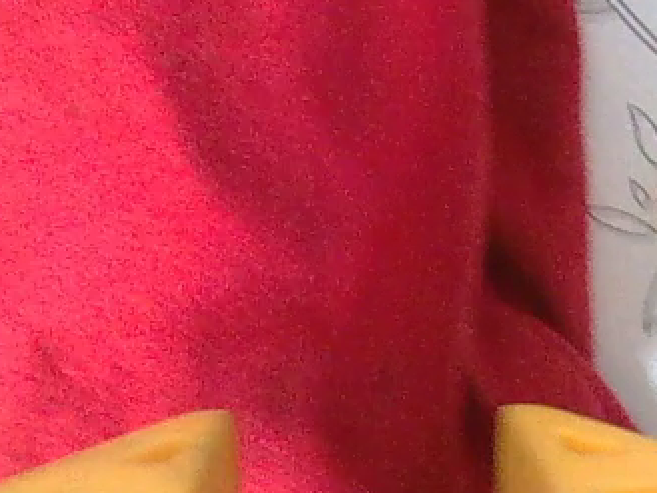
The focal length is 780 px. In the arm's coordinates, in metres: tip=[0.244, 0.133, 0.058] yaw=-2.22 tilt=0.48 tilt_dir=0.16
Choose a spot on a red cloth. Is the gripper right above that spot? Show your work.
Red cloth: pixel (146, 52)
Spot straight below the gripper: (412, 384)
Gap right in the picture ≈ -0.033 m
Gap up in the picture ≈ 0.047 m
Picture right, in the arm's axes = (cos(yaw), sin(yaw)) = (cos(-2.22), sin(-2.22)) = (-0.605, -0.797)
Picture up, in the arm's axes = (-sin(yaw), cos(yaw)) = (0.797, -0.605)
Move = gap right * picture right + gap up * picture up = -0.033 * (-0.605, -0.797) + 0.047 * (0.797, -0.605) = (0.057, -0.002) m
New position = tip + move = (0.244, 0.133) + (0.057, -0.002) = (0.301, 0.131) m
Distance to move = sqrt(0.057^2 + (-0.002)^2) = 0.057 m
Lined up (within 0.02 m)? 0.057 >= 0.02, so no
